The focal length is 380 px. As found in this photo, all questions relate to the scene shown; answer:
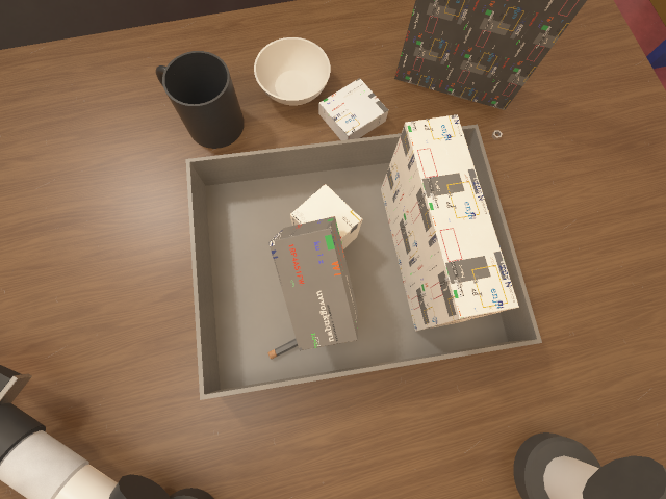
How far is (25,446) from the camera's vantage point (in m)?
0.389

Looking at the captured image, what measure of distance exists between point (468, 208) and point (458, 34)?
291 mm

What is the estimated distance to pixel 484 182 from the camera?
525mm

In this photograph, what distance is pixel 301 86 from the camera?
24.47 inches

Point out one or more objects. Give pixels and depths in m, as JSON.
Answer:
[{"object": "mug", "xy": [200, 86], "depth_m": 0.573}, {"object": "box", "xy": [353, 111], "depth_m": 0.582}, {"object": "bowl", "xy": [291, 71], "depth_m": 0.628}]

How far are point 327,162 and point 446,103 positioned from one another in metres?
0.237

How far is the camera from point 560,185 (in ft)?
1.947

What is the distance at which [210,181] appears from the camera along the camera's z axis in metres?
0.558

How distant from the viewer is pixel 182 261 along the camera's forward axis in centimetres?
53.9

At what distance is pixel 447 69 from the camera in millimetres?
584

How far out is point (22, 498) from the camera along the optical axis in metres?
0.453

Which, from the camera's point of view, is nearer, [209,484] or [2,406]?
[2,406]

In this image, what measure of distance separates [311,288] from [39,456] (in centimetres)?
32.5

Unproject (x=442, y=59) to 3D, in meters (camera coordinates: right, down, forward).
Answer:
(0.164, -0.284, 0.570)

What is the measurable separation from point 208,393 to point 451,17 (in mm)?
562

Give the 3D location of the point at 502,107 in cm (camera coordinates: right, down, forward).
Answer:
(27.7, -23.2, 62.3)

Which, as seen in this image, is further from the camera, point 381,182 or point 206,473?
point 381,182

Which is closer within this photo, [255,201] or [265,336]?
[265,336]
